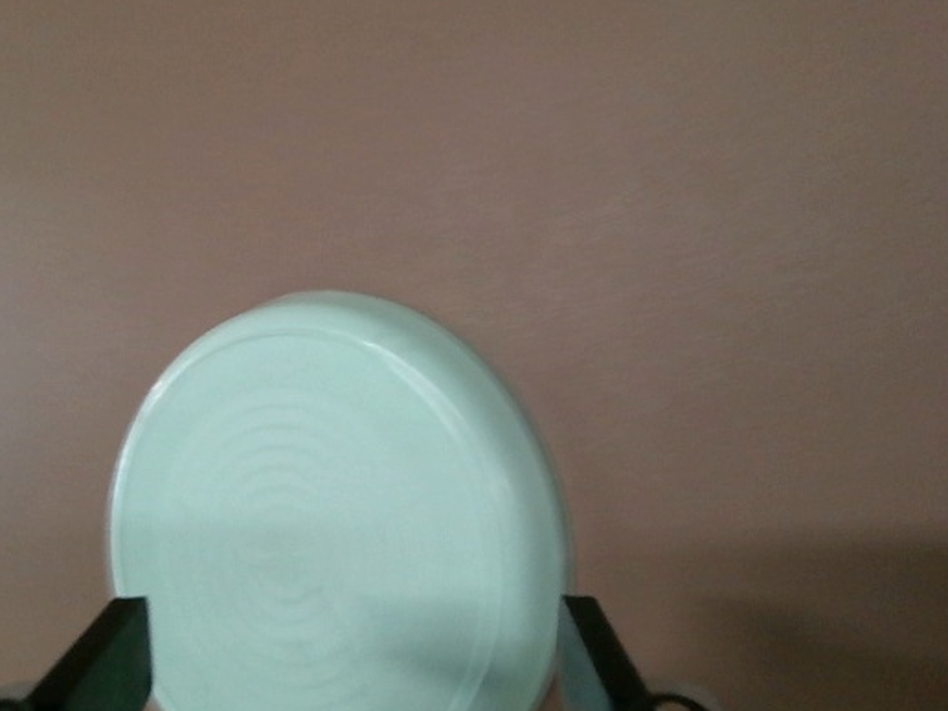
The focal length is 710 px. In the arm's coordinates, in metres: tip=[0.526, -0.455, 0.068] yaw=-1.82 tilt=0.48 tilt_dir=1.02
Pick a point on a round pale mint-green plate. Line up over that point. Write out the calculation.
Round pale mint-green plate: pixel (338, 520)
Spot straight below the gripper: (446, 558)
Offset right in the picture ≈ -0.037 m
Offset up in the picture ≈ 0.008 m
Picture right, in the arm's axes = (cos(yaw), sin(yaw)) = (cos(-1.82), sin(-1.82)) = (-0.247, -0.969)
Picture up, in the arm's axes = (-sin(yaw), cos(yaw)) = (0.969, -0.247)
Move = offset right × picture right + offset up × picture up = -0.037 × (-0.247, -0.969) + 0.008 × (0.969, -0.247) = (0.017, 0.034) m
Target = tip + move = (0.526, -0.455) + (0.017, 0.034) = (0.543, -0.421) m
Distance to move = √(0.017² + 0.034²) = 0.038 m
Lined up already (within 0.02 m)? 0.038 ≥ 0.02, so no
